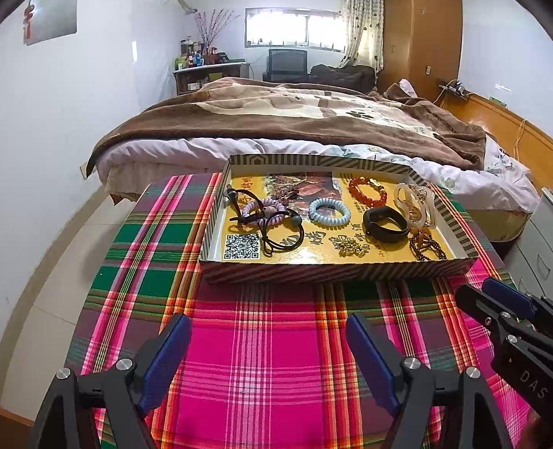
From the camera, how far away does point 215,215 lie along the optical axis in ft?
0.883

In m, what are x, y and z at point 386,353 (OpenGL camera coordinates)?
(0.044, -0.049, -0.074)

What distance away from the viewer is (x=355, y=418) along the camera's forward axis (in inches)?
4.92

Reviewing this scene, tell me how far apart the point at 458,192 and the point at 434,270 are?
59.5 centimetres

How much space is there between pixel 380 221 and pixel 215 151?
48.7 centimetres

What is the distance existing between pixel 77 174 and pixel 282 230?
56.86 inches

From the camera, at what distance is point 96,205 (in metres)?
1.197

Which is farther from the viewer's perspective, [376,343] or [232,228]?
[232,228]

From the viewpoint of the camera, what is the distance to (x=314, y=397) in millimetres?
141

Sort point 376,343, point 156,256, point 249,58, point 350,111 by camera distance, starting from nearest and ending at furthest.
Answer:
1. point 376,343
2. point 156,256
3. point 350,111
4. point 249,58

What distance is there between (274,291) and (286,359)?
68mm

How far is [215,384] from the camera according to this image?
0.480 ft

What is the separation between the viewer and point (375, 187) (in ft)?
1.208

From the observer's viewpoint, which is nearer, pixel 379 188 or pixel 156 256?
pixel 156 256

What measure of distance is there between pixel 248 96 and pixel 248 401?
1227 millimetres

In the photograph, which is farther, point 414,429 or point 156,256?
point 156,256

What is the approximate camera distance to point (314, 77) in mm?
2121

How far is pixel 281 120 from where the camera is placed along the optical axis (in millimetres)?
802

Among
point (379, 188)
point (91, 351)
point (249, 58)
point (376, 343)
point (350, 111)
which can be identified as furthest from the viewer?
point (249, 58)

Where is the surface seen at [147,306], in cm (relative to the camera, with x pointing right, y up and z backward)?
(-12.7, -7.7, -19.5)

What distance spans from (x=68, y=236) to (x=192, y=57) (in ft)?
7.153

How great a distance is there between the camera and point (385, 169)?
39.0cm

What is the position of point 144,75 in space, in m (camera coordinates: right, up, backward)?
(-1.106, 1.332, -1.502)
